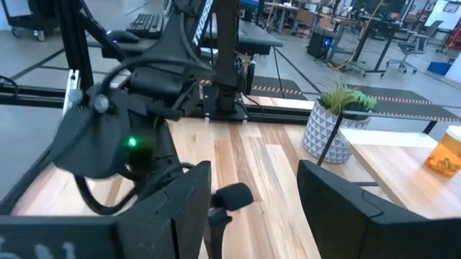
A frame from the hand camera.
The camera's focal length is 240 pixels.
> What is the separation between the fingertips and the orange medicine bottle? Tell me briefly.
Right now, the orange medicine bottle is 38.6 centimetres from the gripper tips.
